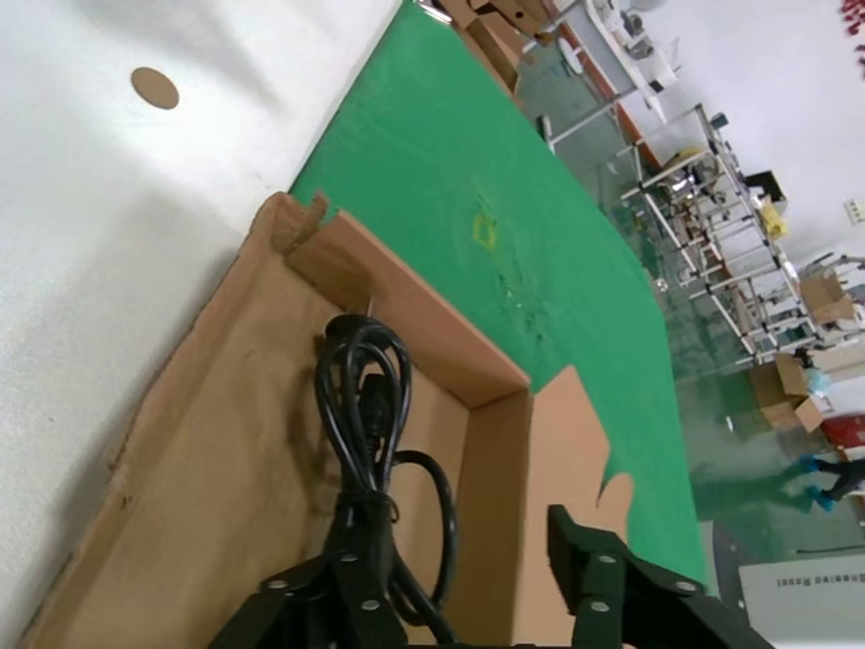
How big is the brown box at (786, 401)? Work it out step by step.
Physical span ≈ 59.7 cm
Edges: (770, 362), (796, 424)
Span in pixels = √((796 − 770)² + (424 − 362)²) = 67 px
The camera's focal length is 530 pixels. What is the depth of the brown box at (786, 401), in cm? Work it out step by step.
Depth = focal length × physical span ÷ span in pixels = 530 × 59.7 ÷ 67 = 472.3 cm
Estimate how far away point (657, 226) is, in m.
4.396
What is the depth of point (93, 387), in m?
0.215
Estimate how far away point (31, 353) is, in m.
0.204
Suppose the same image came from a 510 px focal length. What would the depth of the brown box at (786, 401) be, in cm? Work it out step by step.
Depth = focal length × physical span ÷ span in pixels = 510 × 59.7 ÷ 67 = 454.4 cm
